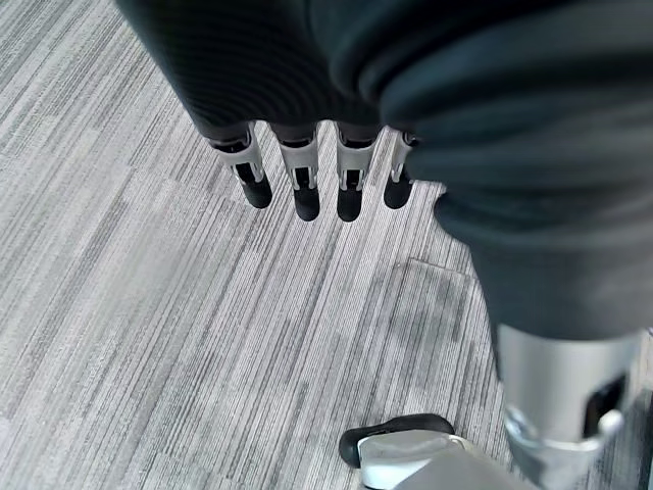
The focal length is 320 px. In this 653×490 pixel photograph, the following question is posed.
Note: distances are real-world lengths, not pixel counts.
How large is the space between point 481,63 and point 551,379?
90mm

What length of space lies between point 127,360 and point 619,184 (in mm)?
643

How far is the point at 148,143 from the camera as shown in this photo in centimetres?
63.0

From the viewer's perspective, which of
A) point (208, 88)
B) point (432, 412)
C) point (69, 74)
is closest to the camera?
point (208, 88)

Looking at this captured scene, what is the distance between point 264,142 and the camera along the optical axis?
63.6 cm

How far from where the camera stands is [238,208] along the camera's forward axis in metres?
0.600

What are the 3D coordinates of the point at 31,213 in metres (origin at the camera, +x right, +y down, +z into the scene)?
(-0.558, -0.090, 0.592)

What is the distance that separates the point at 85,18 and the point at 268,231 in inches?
24.91

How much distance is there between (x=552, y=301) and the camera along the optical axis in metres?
0.080

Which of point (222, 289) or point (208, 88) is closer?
point (208, 88)

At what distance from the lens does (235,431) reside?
0.510 metres

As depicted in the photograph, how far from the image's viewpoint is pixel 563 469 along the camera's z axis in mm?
111

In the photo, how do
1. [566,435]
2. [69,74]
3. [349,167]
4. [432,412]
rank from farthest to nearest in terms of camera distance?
[69,74] > [432,412] > [349,167] > [566,435]

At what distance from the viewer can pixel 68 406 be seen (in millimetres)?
516

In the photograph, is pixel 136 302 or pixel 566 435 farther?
pixel 136 302

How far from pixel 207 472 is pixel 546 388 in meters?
0.554

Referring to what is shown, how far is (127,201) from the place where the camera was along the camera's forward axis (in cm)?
60.2

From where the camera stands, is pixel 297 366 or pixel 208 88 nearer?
pixel 208 88

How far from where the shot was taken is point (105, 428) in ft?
1.669

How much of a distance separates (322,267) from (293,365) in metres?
0.175

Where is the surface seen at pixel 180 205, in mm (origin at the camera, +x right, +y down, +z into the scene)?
(-286, -107, 601)

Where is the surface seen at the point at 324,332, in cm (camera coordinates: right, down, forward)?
(-1.4, 11.9, 54.7)

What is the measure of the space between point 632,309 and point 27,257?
794 millimetres
